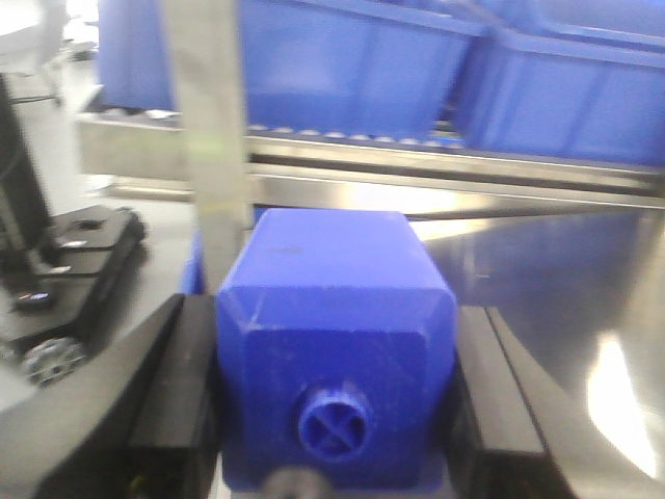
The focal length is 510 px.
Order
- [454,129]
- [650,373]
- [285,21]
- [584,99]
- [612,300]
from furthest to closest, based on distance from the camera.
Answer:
[454,129]
[584,99]
[285,21]
[612,300]
[650,373]

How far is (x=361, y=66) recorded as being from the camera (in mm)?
646

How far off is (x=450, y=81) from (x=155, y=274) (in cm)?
95.1

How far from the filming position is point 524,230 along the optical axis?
63.2cm

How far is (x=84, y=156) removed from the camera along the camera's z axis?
1.937 feet

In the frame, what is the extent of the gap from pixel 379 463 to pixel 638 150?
769 mm

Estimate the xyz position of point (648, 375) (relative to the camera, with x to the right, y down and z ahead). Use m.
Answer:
(0.281, 0.129, 0.443)

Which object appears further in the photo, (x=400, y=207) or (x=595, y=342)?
(x=400, y=207)

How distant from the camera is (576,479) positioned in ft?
0.205

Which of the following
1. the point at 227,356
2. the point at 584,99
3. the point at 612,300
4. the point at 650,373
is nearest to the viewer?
the point at 227,356

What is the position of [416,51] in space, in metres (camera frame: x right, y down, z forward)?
(0.120, -0.220, 0.651)

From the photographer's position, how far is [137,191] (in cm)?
63.1

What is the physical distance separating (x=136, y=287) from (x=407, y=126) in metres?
0.883

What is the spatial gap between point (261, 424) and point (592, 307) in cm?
51.4

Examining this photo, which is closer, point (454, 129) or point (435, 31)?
point (435, 31)

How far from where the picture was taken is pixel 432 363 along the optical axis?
85mm

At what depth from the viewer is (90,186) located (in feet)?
2.046

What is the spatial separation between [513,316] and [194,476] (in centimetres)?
47.3

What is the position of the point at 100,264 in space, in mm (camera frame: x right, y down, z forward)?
(-510, 91, 1193)

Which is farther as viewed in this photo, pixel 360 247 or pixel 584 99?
pixel 584 99

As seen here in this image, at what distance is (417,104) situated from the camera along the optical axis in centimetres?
69.6

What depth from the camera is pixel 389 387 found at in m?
0.086

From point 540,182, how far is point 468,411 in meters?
0.672
